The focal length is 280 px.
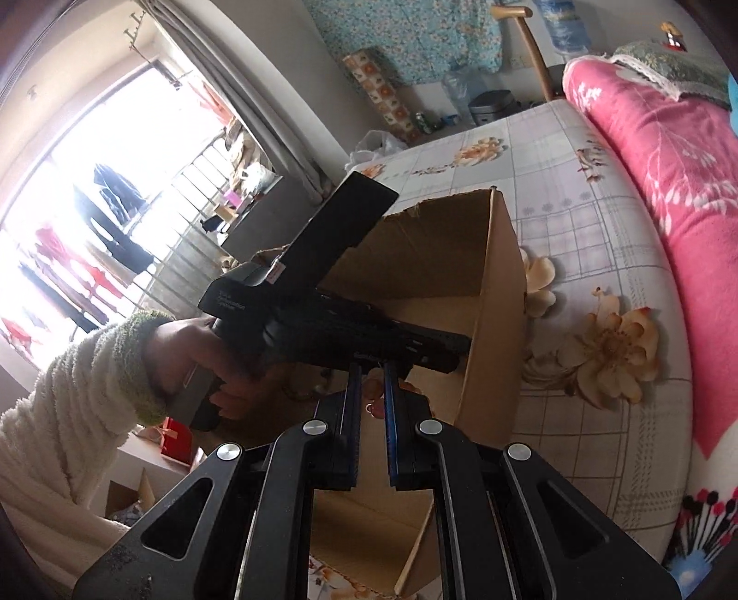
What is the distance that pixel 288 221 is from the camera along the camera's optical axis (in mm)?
1452

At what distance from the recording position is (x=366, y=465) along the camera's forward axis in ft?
0.632

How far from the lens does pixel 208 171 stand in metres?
1.761

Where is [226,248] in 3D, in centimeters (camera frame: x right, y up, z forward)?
(-71.9, 25.6, 120.7)

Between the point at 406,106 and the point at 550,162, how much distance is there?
177.9 cm

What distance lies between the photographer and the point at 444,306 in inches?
9.24

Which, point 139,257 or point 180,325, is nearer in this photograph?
point 180,325

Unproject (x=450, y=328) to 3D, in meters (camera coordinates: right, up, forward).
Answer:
(0.059, -0.022, 0.220)

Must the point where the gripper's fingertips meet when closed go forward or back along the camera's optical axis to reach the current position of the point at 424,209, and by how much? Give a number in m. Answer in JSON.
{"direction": "forward", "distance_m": 0.041}

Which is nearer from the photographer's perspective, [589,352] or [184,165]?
[589,352]

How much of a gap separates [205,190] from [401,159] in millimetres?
1995

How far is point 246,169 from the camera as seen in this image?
1.496 metres

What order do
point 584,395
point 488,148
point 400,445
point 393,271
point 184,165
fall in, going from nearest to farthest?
point 400,445 < point 584,395 < point 393,271 < point 488,148 < point 184,165

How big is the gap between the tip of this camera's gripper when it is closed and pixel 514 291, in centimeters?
9.4

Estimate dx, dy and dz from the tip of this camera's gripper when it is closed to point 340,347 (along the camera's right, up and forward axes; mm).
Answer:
(-21, 11, 27)

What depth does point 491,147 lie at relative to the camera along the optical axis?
13.99 inches

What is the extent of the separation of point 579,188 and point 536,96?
1.720m

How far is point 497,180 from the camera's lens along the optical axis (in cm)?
30.1

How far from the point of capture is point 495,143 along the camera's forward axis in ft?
1.170

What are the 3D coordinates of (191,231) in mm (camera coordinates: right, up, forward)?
(-1440, 551, 1812)

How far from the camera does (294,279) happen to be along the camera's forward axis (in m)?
0.155

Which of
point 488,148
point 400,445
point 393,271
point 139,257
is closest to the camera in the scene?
point 400,445

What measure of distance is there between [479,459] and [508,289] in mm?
101

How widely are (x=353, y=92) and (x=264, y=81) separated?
60.9cm

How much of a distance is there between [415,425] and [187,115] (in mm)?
2566

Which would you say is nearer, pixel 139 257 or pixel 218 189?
pixel 139 257

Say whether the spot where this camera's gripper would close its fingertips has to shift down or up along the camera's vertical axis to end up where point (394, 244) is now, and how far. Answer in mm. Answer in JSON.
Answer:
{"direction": "up", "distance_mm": 80}
